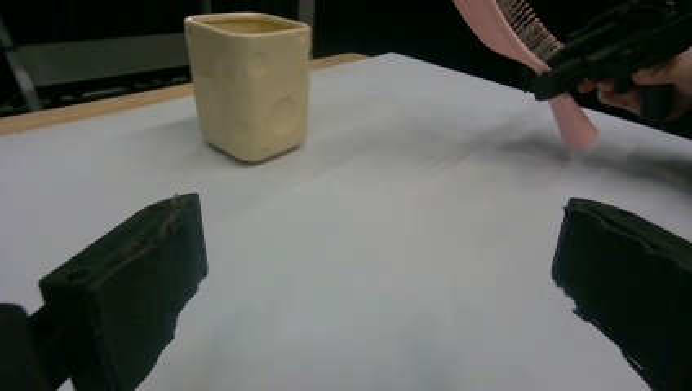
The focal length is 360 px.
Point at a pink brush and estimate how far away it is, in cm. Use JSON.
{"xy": [503, 20], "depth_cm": 29.1}
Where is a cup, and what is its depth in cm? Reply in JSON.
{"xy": [248, 48], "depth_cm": 25.6}
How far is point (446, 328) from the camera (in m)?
0.198
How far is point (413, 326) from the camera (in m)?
0.197
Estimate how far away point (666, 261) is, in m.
0.063
